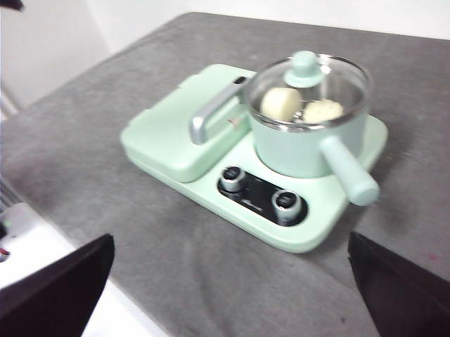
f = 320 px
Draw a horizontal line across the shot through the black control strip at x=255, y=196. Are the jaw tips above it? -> no
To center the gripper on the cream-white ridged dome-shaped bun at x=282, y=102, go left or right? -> right
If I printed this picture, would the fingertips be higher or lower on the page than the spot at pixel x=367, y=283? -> higher
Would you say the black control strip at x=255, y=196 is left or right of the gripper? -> right
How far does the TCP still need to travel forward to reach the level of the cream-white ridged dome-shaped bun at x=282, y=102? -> around 32.7 cm
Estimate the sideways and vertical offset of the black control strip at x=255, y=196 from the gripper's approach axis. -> 3.2 cm to the right; 11.2 cm down
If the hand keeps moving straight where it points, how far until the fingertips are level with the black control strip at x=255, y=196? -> around 26.5 cm
